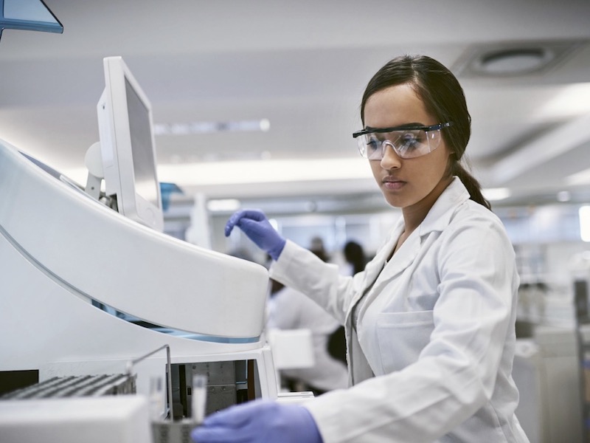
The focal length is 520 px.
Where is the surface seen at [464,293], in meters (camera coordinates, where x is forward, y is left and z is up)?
(0.78, -0.26, -0.11)

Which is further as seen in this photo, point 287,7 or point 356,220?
point 356,220

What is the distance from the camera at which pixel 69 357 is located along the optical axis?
895mm

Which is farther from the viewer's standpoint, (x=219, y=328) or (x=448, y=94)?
(x=448, y=94)

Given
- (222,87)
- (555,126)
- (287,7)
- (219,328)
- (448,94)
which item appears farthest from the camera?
(555,126)

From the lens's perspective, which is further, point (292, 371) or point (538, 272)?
point (538, 272)

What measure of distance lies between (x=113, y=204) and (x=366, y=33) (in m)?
1.85

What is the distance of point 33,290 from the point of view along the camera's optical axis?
0.90m

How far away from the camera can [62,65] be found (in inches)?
105

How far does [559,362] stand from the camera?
3.75 metres

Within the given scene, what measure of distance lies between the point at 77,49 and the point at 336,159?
4703 mm

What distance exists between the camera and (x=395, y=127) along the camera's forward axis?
103cm

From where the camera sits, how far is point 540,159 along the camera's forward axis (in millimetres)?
5773

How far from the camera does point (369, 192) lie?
26.9 ft

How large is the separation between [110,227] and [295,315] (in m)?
2.77

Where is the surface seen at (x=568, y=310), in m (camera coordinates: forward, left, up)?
(4.71, -2.48, -0.80)

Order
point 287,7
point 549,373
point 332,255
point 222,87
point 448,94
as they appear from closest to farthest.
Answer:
1. point 448,94
2. point 287,7
3. point 222,87
4. point 549,373
5. point 332,255

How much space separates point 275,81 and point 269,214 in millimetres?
7367

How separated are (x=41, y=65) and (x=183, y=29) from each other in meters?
0.77

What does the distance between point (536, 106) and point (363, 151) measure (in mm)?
4078

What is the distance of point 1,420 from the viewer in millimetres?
543

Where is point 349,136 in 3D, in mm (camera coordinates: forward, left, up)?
(5227, -545, 848)

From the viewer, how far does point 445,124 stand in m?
1.05
